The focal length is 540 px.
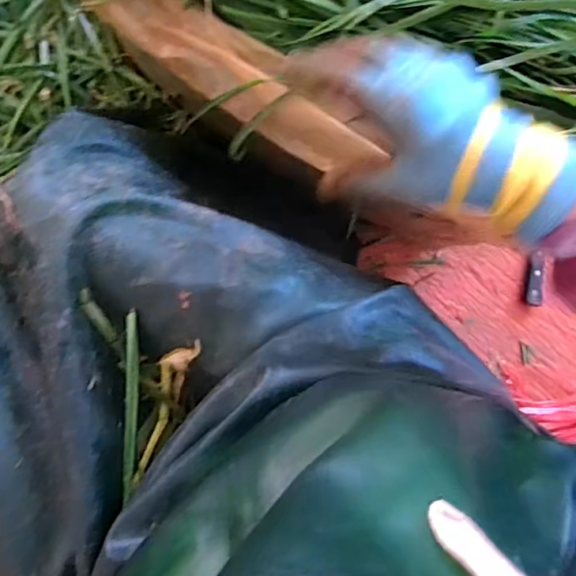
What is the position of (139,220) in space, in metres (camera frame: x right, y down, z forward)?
(-0.106, -0.052, 0.391)

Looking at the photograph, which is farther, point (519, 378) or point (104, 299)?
point (519, 378)

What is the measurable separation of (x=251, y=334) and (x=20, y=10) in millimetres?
608

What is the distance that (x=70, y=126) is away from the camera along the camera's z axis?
430 millimetres

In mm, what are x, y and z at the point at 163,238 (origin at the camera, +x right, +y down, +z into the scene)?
(-87, -39, 385)

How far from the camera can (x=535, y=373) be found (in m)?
0.810

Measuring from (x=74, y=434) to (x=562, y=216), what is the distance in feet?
1.029

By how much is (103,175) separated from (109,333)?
0.119m

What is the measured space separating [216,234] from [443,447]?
0.770 ft

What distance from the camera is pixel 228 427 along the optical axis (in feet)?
1.115

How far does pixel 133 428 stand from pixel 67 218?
0.476 feet

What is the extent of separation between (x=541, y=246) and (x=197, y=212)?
24.3 cm

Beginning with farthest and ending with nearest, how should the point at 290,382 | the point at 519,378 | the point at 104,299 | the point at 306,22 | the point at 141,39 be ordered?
the point at 519,378, the point at 141,39, the point at 306,22, the point at 104,299, the point at 290,382

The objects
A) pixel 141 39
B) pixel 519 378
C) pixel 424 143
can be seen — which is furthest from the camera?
pixel 519 378

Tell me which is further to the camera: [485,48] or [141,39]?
[141,39]

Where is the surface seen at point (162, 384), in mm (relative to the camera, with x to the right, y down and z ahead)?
(-85, 62, 391)

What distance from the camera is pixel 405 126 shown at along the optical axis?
0.921 ft

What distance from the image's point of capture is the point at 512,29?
0.382 m

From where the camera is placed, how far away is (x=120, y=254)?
0.376m

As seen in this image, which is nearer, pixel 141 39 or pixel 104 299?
pixel 104 299

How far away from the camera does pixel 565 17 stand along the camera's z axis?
0.383 metres

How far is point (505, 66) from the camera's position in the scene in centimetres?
37.3

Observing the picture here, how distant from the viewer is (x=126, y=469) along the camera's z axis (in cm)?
37.5
